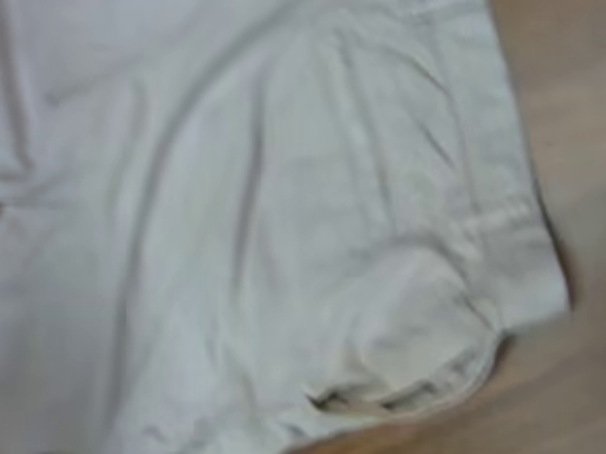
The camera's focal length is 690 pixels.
Give me the range from the camera to the spot at (3, 219). I need it in inches.
Answer:
~24.0 inches
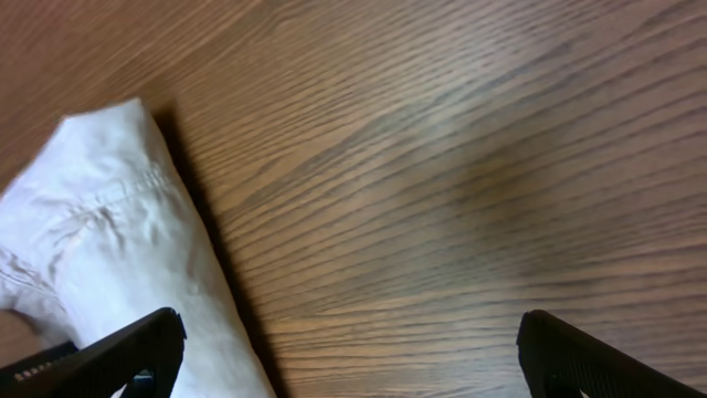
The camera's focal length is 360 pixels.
Give me the range from the camera to the spot at (287, 83). I need it in inches.
Answer:
~9.6 inches
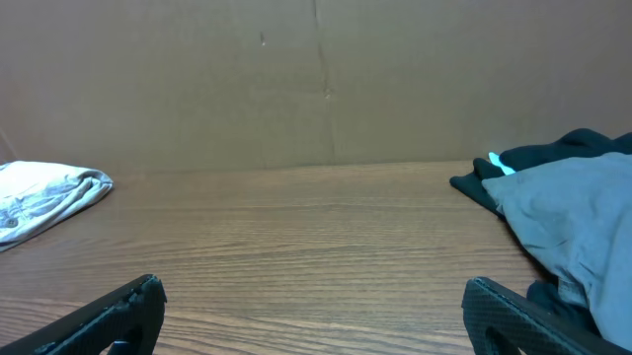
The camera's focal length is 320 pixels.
Give me the range from the camera to the spot at (513, 249). I need it in inches.
Answer:
~14.2 inches
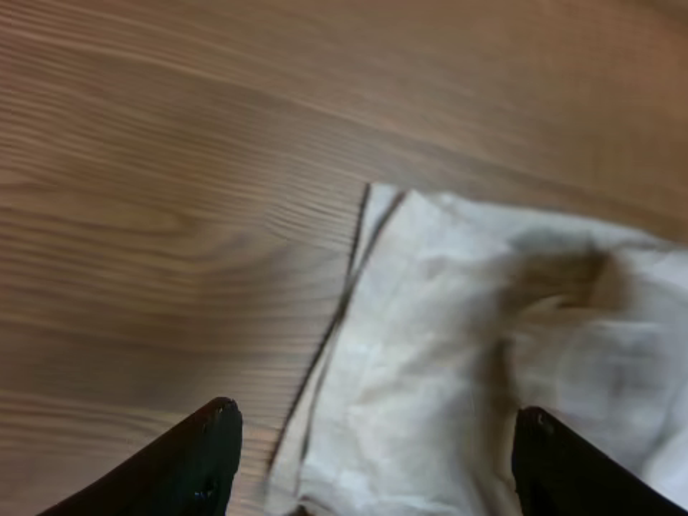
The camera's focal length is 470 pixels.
Give me the range from the camera to the spot at (111, 379). I need it in inches.
Answer:
~11.7 inches
